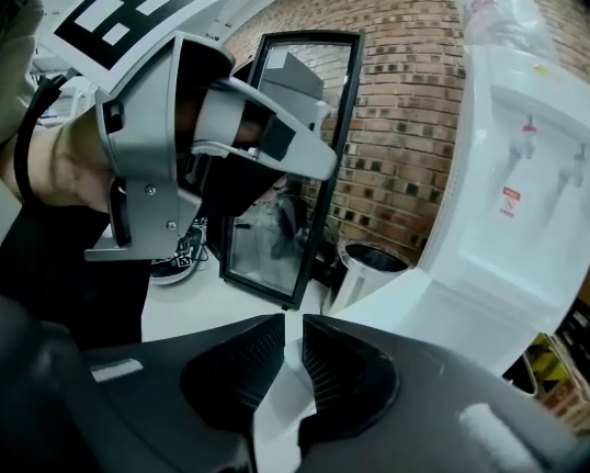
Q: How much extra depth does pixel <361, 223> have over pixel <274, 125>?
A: 608 mm.
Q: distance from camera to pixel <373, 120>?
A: 587 mm.
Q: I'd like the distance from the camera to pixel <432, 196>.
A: 494 mm.
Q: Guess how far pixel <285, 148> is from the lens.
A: 103 mm.
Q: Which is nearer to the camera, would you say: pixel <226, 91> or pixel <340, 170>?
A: Pixel <226, 91>.
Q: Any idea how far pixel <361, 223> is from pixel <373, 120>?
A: 461 mm.
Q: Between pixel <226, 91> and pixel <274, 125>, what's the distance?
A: 35 mm.
